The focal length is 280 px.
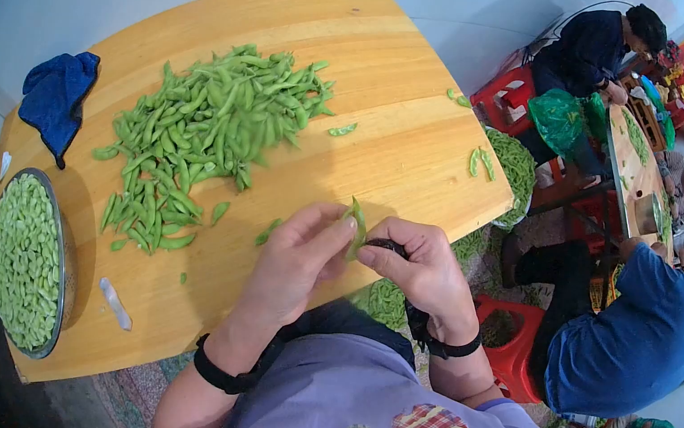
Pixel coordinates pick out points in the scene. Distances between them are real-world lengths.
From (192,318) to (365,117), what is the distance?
0.339 m

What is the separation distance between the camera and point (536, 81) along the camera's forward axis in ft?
3.286

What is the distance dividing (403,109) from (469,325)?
1.007 ft

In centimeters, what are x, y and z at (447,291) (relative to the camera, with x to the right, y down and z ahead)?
(8.5, 6.3, 20.5)

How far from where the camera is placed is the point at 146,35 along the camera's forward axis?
1.039ft

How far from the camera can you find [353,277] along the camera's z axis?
0.318 m

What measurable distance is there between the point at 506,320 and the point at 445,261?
1.249m

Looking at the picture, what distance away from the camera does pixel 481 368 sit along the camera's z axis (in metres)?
0.263

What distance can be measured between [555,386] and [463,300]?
70.4 centimetres

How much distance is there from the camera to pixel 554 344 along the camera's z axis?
535mm

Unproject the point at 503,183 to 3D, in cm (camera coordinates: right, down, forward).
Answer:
(26.2, -4.9, 39.3)

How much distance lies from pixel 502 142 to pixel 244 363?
114.8 centimetres

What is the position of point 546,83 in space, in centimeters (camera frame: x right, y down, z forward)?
(100.6, -64.1, 96.6)

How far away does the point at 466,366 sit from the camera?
25.6 cm

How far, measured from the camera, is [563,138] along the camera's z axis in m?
0.830

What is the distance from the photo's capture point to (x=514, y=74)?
110.8 centimetres

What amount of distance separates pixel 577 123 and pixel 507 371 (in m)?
1.033

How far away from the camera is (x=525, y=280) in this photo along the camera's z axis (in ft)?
4.014
